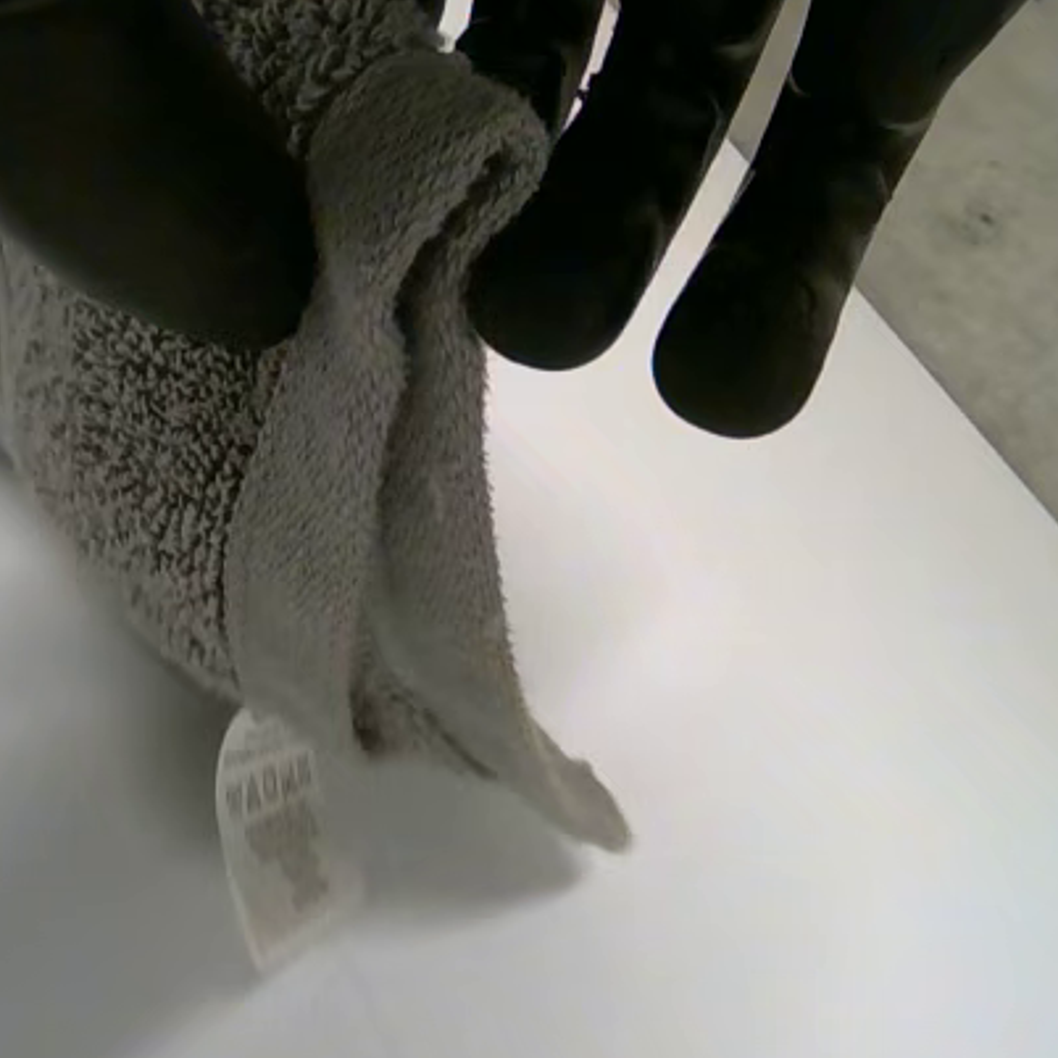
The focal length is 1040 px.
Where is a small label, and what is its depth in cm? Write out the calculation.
Pixel: (277, 838)
Edges: (236, 714), (312, 941)
Size in pixels = √((312 - 236)² + (941 - 714)²) = 239 px
Real size ≈ 4.5 cm
Depth = focal length · real size / size in pixels = 1040 · 4.5 / 239 = 19.6 cm
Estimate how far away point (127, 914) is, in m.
0.178
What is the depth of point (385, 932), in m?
0.204
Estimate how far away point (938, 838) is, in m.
0.320
